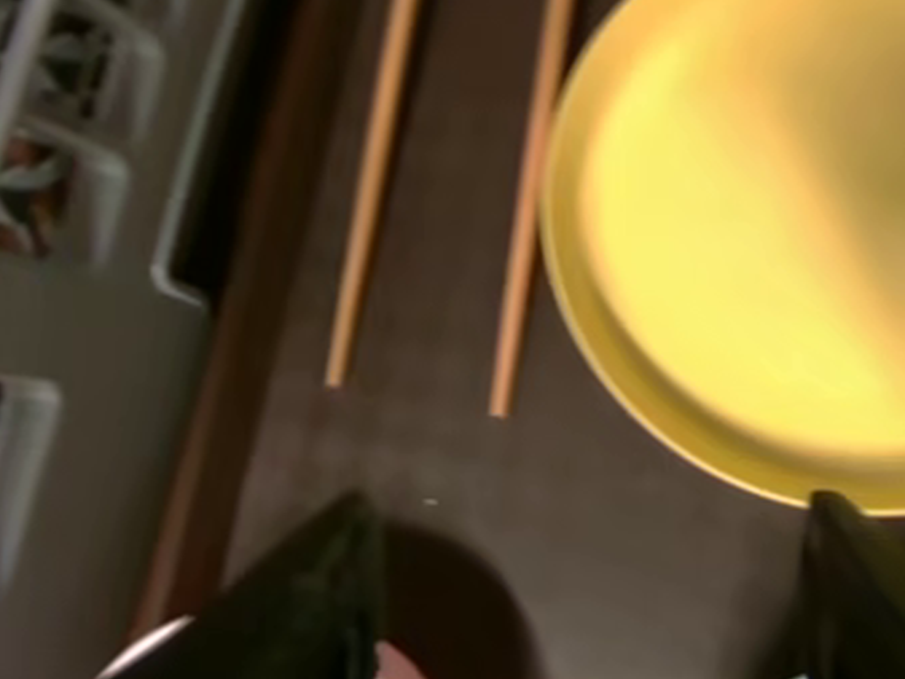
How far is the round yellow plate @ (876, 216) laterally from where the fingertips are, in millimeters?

right 89 mm

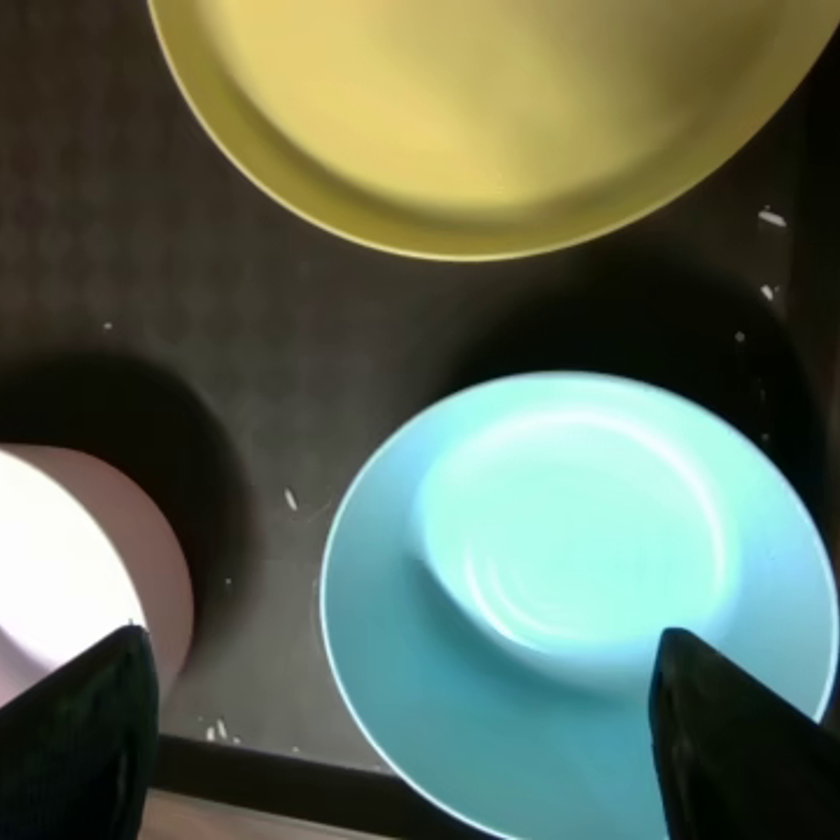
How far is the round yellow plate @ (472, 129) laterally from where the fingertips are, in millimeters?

right 21 mm

